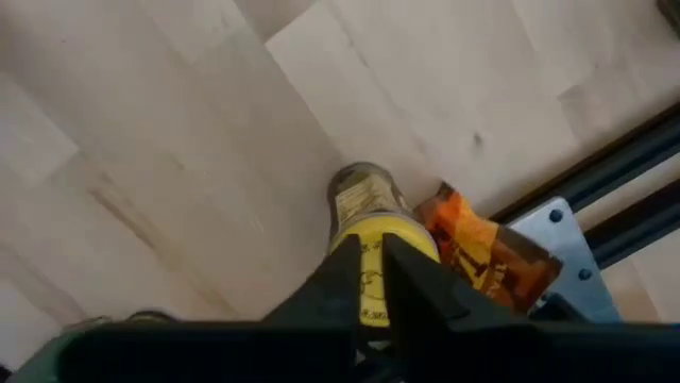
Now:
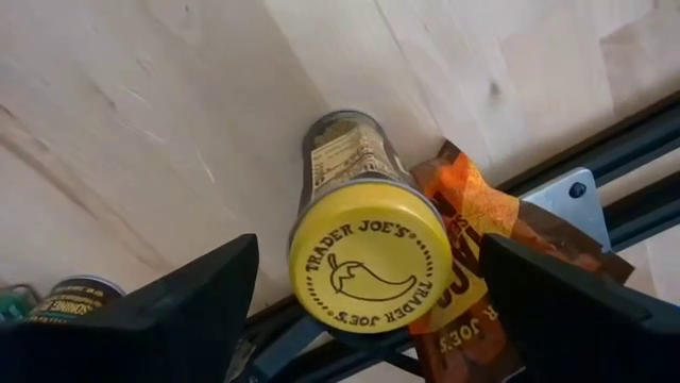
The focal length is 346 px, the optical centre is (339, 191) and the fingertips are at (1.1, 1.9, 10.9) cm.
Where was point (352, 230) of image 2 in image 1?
[368, 249]
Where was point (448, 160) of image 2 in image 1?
[446, 197]
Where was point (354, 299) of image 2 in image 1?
[374, 299]
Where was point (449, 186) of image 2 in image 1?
[446, 217]
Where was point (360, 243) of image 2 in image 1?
[374, 258]
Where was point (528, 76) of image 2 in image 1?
[503, 127]
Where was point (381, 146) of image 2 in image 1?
[389, 189]
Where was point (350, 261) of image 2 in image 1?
[367, 270]
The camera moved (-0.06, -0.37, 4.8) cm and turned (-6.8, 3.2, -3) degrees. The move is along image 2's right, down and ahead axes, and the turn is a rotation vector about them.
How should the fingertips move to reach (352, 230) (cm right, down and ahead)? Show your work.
In image 1: (368, 249)
Lens distortion: small
Without the rotation = (368, 249) rotated by (6.8, -3.2, 3) degrees = (346, 208)
Parallax in y = 208 - 230 = -22 px
Pixels from centre = 208 - 191 = 17 px
Depth = (focal length × move down - pixels from centre × move ahead) / parallax = (346 × (-0.37) - 17 × 4.8) / (-22) = (-128.02 - 81.6) / (-22) = -209.62 / (-22) = 9.5 cm
Right of the camera = (x - centre x) × depth / focal length = (352 - 339) × 9.5 / 346 = 0.4 cm
Down from the camera = (y - centre y) × depth / focal length = (230 - 191) × 9.5 / 346 = 1.1 cm
From the fingertips = (right, down, depth) - fingertips = (0.4, 1.1, 9.5) - (1.1, 1.9, 10.9) = (-0.7, -0.8, -1.4) cm
If I closed now, would that point be between the fingertips? maybe
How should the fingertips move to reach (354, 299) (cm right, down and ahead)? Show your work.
In image 1: (374, 299)
Lens distortion: small
Without the rotation = (374, 299) rotated by (6.8, -3.2, 3) degrees = (349, 256)
Parallax in y = 256 - 299 = -43 px
Pixels from centre = 256 - 191 = 65 px
Depth = (focal length × move down - pixels from centre × move ahead) / parallax = (346 × (-0.37) - 65 × 4.8) / (-43) = (-128.02 - 312) / (-43) = -440.02 / (-43) = 10.2 cm
Right of the camera = (x - centre x) × depth / focal length = (354 - 339) × 10.2 / 346 = 0.4 cm
Down from the camera = (y - centre y) × depth / focal length = (299 - 191) × 10.2 / 346 = 3.2 cm
From the fingertips = (right, down, depth) - fingertips = (0.4, 3.2, 10.2) - (1.1, 1.9, 10.9) = (-0.7, 1.3, -0.7) cm
If I closed now, would that point be between the fingertips? maybe
